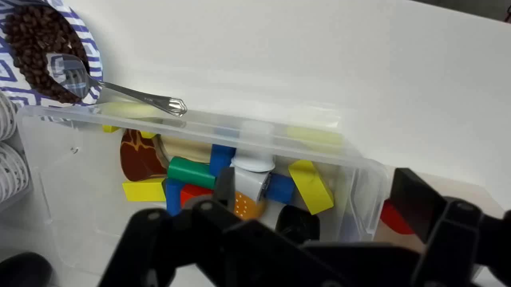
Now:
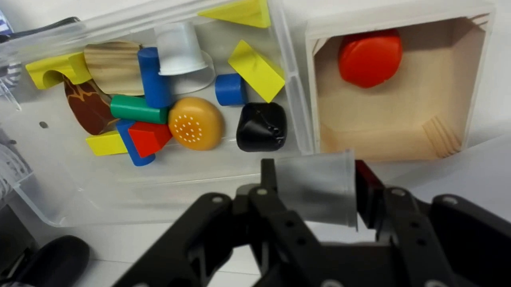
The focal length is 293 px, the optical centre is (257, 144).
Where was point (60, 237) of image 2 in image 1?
[23, 253]
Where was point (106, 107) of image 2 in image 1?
[157, 162]
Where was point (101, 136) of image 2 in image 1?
[138, 183]
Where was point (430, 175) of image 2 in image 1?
out of view
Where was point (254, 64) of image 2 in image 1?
[311, 180]
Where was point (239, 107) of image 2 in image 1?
[281, 204]
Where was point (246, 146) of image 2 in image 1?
hidden
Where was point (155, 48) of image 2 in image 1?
hidden
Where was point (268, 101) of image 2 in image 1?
[312, 213]
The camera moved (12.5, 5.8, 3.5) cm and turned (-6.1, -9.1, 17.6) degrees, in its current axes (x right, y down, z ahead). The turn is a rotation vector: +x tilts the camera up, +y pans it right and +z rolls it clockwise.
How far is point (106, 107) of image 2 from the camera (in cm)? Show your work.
In image 1: (157, 162)
Lens distortion: small
Without the rotation = (157, 162) rotated by (6.1, 9.1, -17.6) degrees = (211, 152)
Parallax in x = 211 - 106 = 105 px
Pixels from centre = 211 - 257 = -46 px
Depth = (focal length * move right - pixels from centre * move ahead) / parallax = (293 * 12.5 - (-46) * 3.5) / 105 = (3662.5 - (-161)) / 105 = 3823.5 / 105 = 36.4 cm
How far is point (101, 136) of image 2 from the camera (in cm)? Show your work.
In image 1: (138, 183)
Lens distortion: small
Without the rotation = (138, 183) rotated by (6.1, 9.1, -17.6) degrees = (201, 176)
Parallax in x = 201 - 101 = 100 px
Pixels from centre = 201 - 257 = -56 px
Depth = (focal length * move right - pixels from centre * move ahead) / parallax = (293 * 12.5 - (-56) * 3.5) / 100 = (3662.5 - (-196)) / 100 = 3858.5 / 100 = 38.6 cm
